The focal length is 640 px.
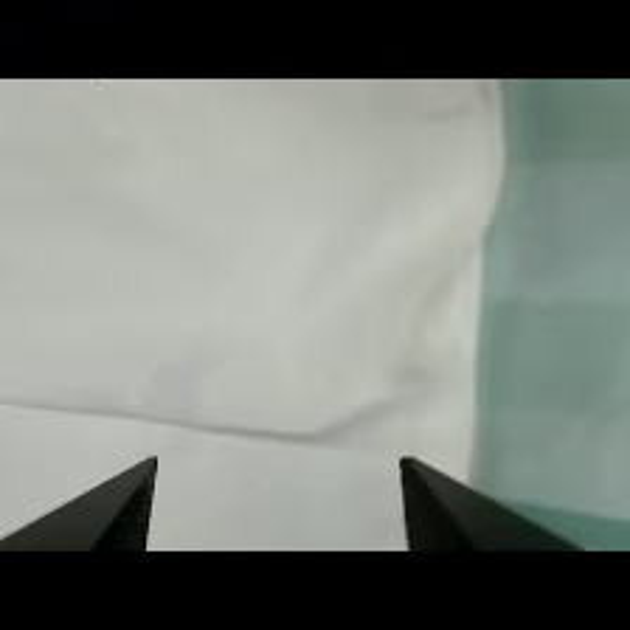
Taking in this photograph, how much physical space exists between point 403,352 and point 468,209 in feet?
0.192

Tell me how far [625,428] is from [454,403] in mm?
55

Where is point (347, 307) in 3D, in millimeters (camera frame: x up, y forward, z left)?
(16, 239, -27)

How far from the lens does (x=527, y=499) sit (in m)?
0.244

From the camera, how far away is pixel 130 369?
1.020 feet

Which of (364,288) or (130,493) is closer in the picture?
(130,493)

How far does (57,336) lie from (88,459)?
0.080 m

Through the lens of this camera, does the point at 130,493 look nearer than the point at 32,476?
Yes

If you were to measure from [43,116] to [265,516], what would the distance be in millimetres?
207

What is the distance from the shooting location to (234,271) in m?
0.255

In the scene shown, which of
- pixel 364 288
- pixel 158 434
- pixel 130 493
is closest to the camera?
pixel 130 493

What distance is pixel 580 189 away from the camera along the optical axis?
186 mm

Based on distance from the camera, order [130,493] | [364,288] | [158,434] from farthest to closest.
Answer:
[158,434] → [364,288] → [130,493]

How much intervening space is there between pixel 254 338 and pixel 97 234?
0.083 m

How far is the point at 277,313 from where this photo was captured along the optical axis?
25.6 cm

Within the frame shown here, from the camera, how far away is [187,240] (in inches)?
10.21

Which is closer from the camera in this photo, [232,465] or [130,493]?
[130,493]

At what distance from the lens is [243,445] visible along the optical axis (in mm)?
301

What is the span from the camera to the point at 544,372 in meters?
0.216

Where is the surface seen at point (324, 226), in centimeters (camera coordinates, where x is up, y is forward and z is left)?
(4.4, 22.8, -1.8)

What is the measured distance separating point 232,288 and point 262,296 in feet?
0.046

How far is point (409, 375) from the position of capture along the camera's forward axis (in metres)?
0.242

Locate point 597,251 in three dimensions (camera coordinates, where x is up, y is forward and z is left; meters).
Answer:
(0.029, 0.191, -0.096)
